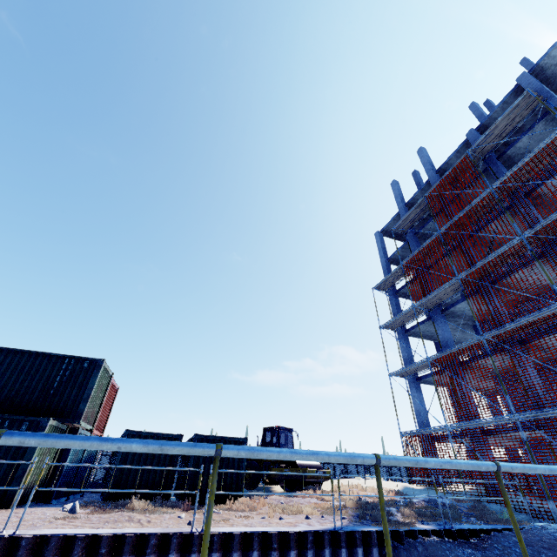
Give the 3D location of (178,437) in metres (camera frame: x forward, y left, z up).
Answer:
(12.68, 4.54, -7.23)

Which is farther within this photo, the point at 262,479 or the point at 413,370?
the point at 413,370

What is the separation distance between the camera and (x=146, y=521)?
7.83 m

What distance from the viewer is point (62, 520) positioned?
7.65 metres

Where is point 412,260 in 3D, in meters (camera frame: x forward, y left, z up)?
(21.84, -10.55, 1.40)

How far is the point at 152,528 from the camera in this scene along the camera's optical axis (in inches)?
283

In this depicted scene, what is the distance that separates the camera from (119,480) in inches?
436

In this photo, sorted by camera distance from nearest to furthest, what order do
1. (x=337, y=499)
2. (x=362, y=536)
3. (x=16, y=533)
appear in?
(x=16, y=533) → (x=362, y=536) → (x=337, y=499)

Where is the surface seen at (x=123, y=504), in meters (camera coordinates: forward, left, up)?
(9.76, 5.44, -7.91)

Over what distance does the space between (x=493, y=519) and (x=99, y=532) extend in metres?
13.3

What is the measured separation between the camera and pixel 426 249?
20703mm

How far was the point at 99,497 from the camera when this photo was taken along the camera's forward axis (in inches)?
565

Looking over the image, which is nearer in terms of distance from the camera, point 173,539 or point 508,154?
point 173,539

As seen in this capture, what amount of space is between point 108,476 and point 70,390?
17.4 feet

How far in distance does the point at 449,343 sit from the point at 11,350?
24485mm

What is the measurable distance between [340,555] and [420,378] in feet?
54.9

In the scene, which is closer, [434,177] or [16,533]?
[16,533]

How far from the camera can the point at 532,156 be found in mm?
14969

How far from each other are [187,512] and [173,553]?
3130 mm

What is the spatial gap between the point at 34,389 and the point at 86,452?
16.6 feet

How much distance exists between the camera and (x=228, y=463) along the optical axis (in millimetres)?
12297

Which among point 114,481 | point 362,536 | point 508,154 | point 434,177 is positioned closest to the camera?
point 362,536

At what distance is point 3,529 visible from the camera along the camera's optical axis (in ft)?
20.1
